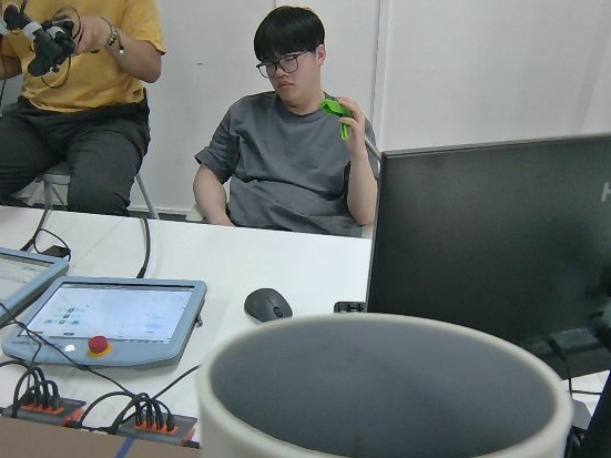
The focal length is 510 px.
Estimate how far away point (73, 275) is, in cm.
106.0
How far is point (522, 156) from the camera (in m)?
0.44
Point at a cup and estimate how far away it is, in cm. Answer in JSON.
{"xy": [352, 421], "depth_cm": 15.6}
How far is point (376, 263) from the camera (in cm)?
47.0
